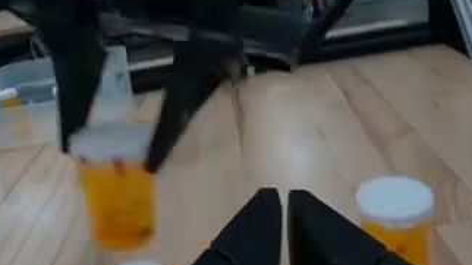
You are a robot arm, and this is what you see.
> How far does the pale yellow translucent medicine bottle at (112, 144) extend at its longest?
It measures roughly 74 millimetres.
